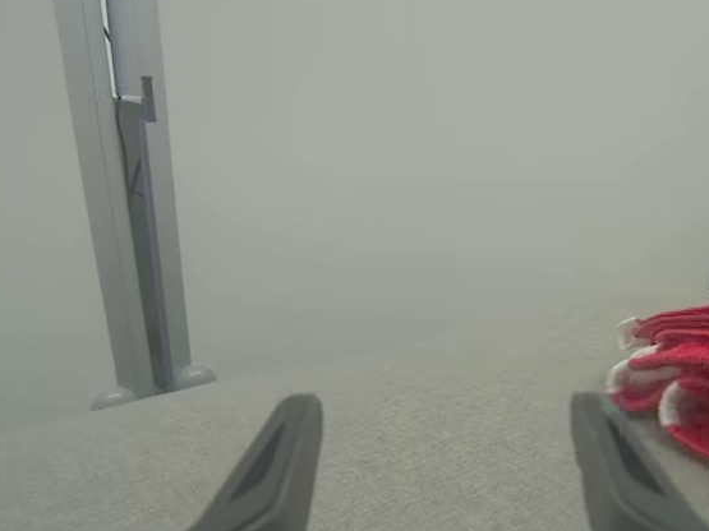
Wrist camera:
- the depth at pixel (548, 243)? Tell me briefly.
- About 84.8 cm.
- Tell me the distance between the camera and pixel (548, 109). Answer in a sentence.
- The depth is 77.9 cm.
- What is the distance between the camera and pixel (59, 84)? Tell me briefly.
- Depth: 52.7 cm.
